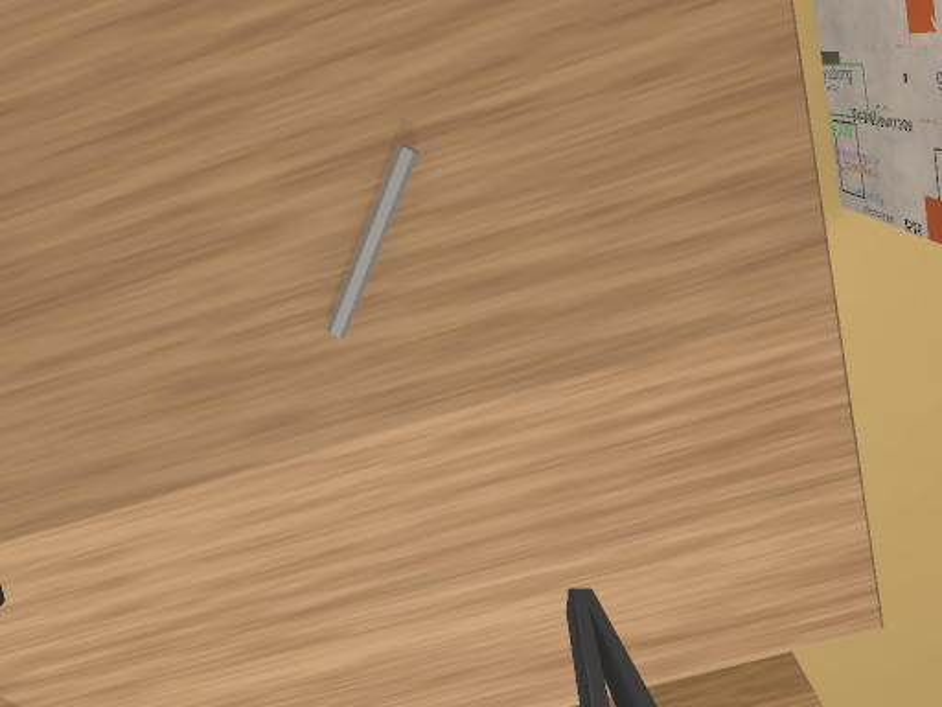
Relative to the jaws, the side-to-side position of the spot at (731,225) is fourteen centimetres right.
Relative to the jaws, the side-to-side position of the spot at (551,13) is six centimetres right.
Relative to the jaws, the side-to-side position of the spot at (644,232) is ten centimetres right.
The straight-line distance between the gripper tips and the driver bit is twenty centimetres.
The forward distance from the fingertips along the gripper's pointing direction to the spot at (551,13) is twenty-one centimetres.
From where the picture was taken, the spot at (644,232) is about thirty-two centimetres away.
